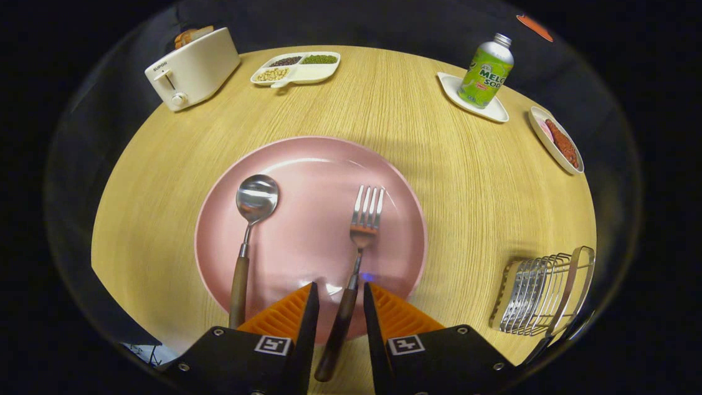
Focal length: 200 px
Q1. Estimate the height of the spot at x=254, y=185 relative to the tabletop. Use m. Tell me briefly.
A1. It's 0.020m up.

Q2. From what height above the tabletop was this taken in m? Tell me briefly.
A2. It's 0.189m up.

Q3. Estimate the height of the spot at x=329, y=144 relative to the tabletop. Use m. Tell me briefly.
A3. Its height is 0.028m.

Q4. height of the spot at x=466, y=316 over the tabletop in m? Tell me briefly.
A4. Its height is 0.000m.

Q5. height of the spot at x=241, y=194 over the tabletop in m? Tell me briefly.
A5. Its height is 0.020m.

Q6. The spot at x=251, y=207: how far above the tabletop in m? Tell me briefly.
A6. It's 0.017m up.

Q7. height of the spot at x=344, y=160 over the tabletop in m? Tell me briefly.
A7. Its height is 0.015m.

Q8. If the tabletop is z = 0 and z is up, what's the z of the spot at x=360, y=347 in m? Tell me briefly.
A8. Its height is 0.000m.

